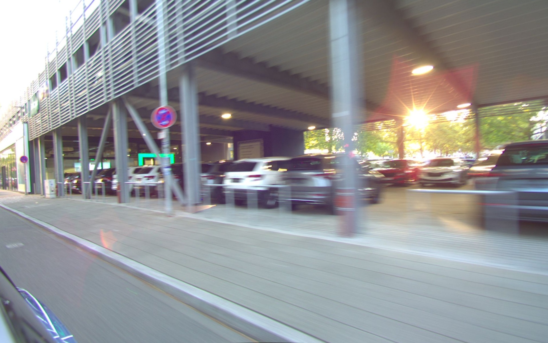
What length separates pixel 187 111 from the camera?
8.33m

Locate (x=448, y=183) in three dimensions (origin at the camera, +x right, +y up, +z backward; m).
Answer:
(8.62, -0.60, -13.70)

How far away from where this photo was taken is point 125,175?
479 inches

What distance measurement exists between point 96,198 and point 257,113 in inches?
416

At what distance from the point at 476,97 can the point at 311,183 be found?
57.0 feet

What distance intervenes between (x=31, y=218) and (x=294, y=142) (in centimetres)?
2297

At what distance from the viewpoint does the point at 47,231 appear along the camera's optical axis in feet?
25.3

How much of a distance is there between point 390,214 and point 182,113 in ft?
21.3

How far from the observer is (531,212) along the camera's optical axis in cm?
448

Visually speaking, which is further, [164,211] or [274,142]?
[274,142]

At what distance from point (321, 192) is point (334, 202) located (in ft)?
1.57

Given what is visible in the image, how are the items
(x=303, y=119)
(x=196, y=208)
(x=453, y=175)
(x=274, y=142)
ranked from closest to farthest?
(x=196, y=208) → (x=453, y=175) → (x=303, y=119) → (x=274, y=142)

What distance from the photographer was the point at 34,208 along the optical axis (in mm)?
13018

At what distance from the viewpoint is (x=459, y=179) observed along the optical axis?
44.7ft

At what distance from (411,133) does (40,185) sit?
3690 centimetres

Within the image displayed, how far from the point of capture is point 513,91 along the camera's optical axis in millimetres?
17213

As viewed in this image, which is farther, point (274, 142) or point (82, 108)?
point (274, 142)

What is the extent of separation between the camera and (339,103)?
17.0 ft

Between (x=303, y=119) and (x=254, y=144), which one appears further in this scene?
(x=254, y=144)

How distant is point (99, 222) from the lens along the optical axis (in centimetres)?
812

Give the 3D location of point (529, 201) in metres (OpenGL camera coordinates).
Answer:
(3.92, -0.45, -4.29)

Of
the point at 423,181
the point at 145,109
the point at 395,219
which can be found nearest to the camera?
the point at 395,219

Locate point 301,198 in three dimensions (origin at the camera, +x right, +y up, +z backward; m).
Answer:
(0.80, -0.69, -7.13)
